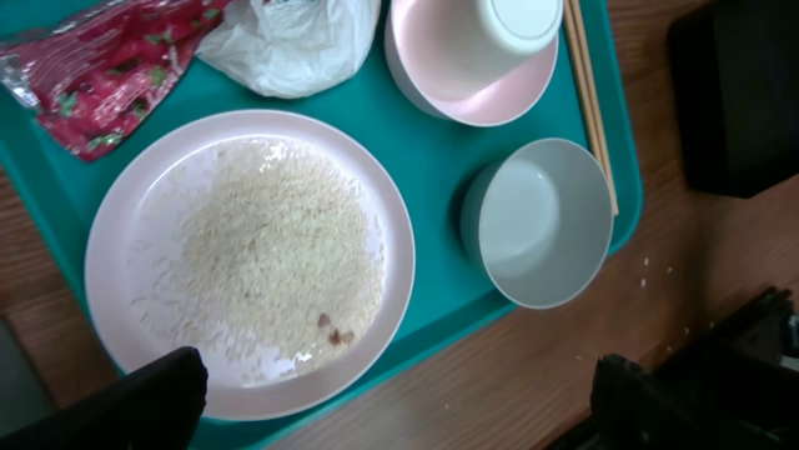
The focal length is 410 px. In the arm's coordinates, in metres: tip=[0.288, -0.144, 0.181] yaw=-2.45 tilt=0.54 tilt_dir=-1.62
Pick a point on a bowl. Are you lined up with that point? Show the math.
Bowl: pixel (537, 213)
Spot straight below the gripper: (296, 261)
Gap right in the image ≈ 0.195 m
Gap up in the image ≈ 0.030 m
Image right, in the arm's axes = (cos(yaw), sin(yaw)) = (cos(-2.45), sin(-2.45)) = (-0.770, -0.638)
Image up, in the arm's axes = (-sin(yaw), cos(yaw)) = (0.638, -0.770)
Move = gap right * image right + gap up * image up = 0.195 * (-0.770, -0.638) + 0.030 * (0.638, -0.770) = (-0.131, -0.148) m
Goal = tip + move = (0.288, -0.144) + (-0.131, -0.148) = (0.157, -0.292) m
Distance to move = sqrt((-0.131)^2 + (-0.148)^2) = 0.198 m
Lined up (within 0.02 m)? 0.198 >= 0.02, so no
